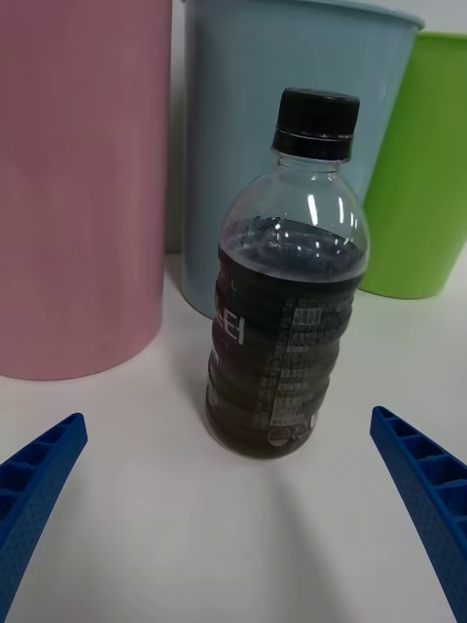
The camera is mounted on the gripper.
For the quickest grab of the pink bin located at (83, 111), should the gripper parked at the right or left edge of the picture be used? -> left
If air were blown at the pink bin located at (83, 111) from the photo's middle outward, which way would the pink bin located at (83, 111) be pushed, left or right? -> left
